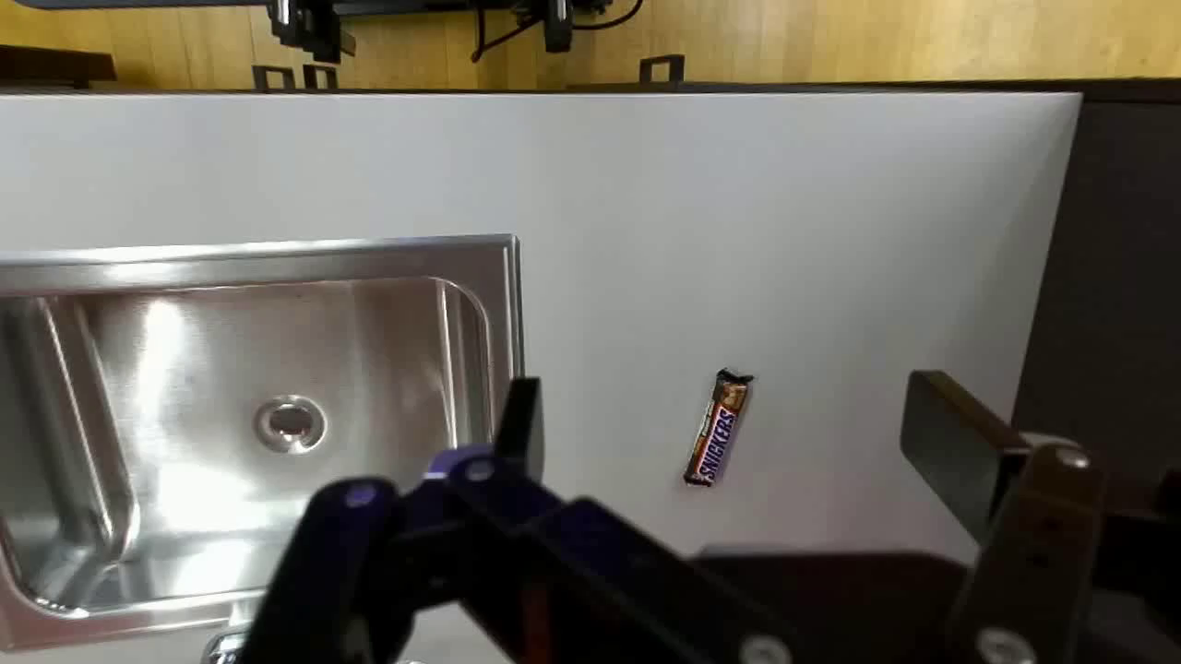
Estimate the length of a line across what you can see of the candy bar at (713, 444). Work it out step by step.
Actual span ~ 12.0 cm
Edge pixels: (700, 485), (737, 373)
Span in the image = sqrt((737 - 700)**2 + (485 - 373)**2) = 118 px
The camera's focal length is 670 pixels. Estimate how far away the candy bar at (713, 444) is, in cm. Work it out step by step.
Depth = focal length * actual span / span in the image = 670 * 12.0 / 118 = 68.1 cm
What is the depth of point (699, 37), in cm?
136.1
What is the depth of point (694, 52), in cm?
136.7
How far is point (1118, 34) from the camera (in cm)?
149.8
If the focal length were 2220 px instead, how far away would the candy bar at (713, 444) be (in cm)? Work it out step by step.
Depth = focal length * actual span / span in the image = 2220 * 12.0 / 118 = 225.8 cm
